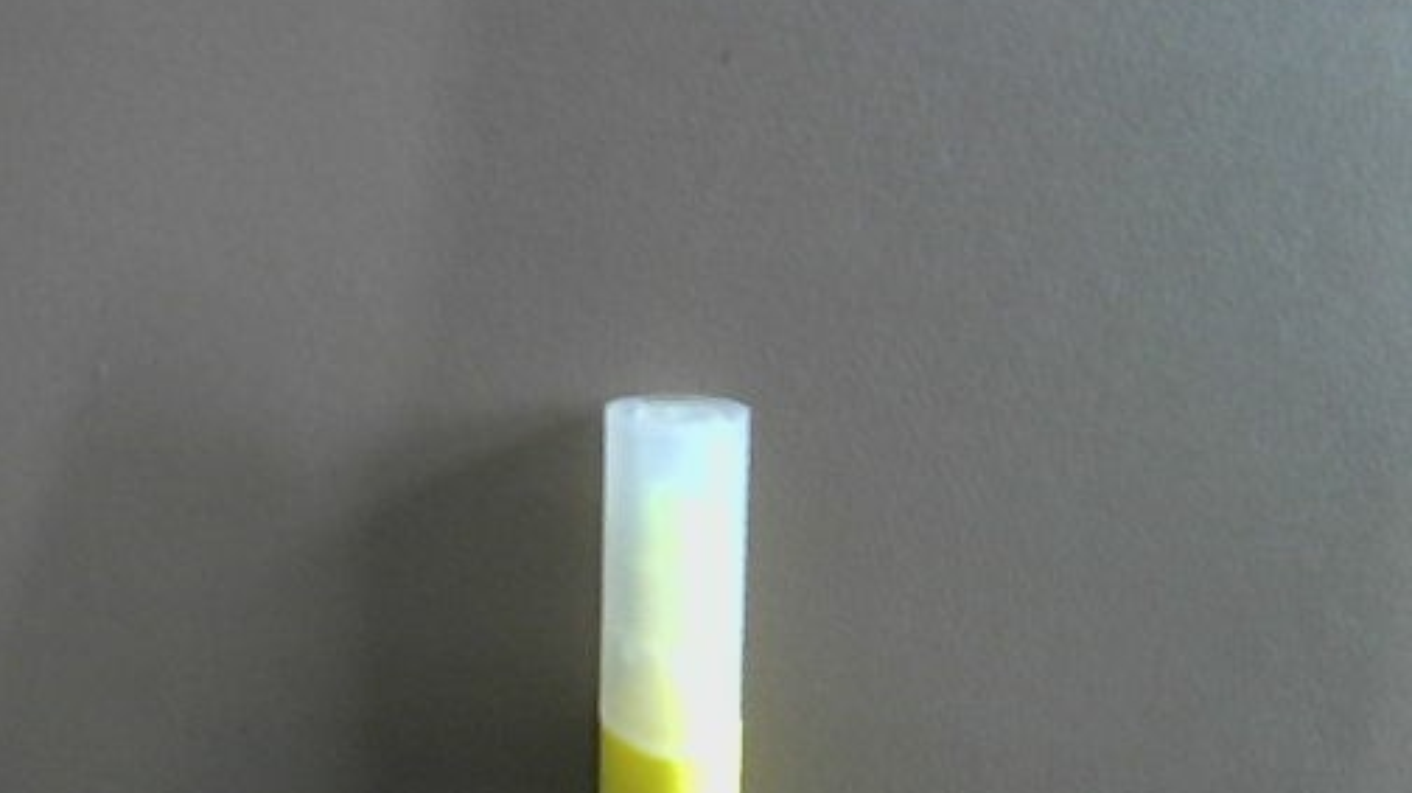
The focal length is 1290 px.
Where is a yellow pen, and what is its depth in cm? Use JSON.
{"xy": [673, 449], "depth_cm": 13.8}
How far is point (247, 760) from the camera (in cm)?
15.0
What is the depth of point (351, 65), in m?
0.142
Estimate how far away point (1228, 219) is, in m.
0.145
